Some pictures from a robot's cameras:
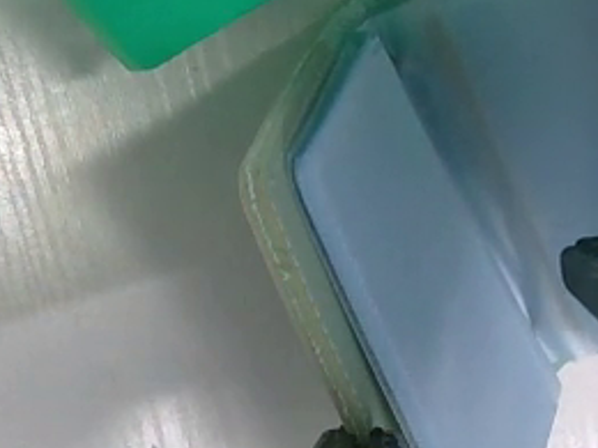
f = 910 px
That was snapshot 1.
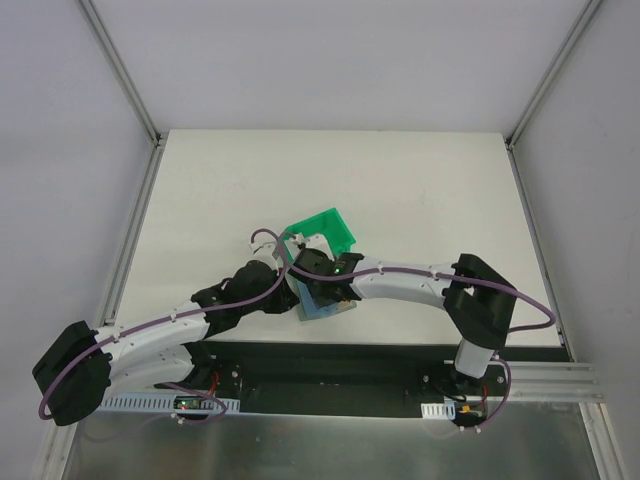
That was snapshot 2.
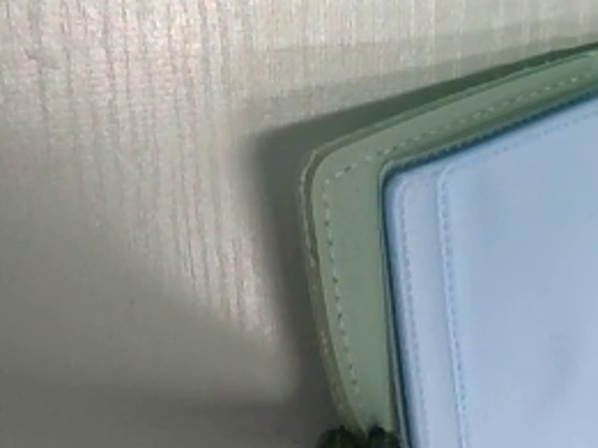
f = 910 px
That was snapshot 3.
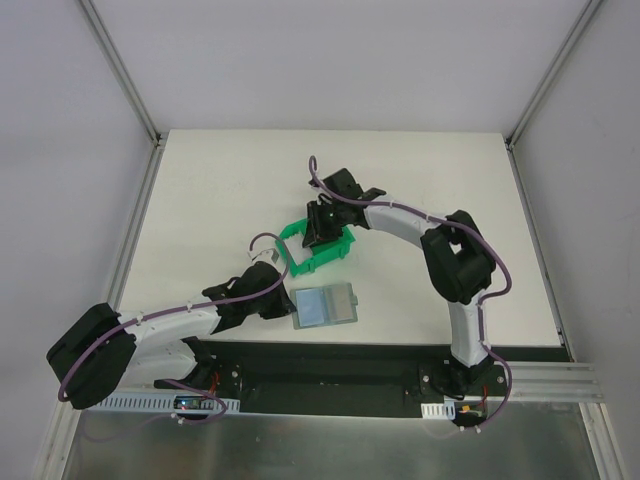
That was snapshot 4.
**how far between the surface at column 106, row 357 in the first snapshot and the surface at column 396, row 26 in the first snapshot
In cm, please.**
around 8.5 cm

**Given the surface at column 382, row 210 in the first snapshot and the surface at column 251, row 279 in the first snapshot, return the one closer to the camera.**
the surface at column 382, row 210 in the first snapshot

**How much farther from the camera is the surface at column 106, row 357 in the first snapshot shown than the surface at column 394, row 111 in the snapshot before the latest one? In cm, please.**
3.1 cm

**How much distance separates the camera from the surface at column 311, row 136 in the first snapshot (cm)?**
around 13.4 cm

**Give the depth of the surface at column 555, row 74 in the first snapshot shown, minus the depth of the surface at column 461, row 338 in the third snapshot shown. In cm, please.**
3.2 cm

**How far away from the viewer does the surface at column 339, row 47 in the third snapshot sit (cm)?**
around 13.2 cm

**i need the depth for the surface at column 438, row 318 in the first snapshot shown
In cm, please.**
around 15.7 cm

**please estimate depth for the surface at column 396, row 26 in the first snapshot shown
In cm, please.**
around 18.3 cm

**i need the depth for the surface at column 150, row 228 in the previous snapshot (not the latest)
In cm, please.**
around 12.6 cm

